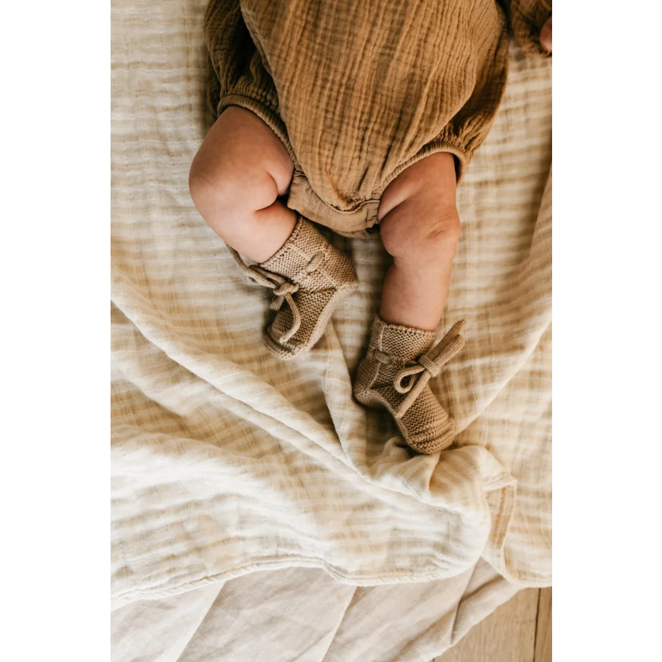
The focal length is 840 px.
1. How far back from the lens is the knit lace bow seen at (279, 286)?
Around 62.9 cm.
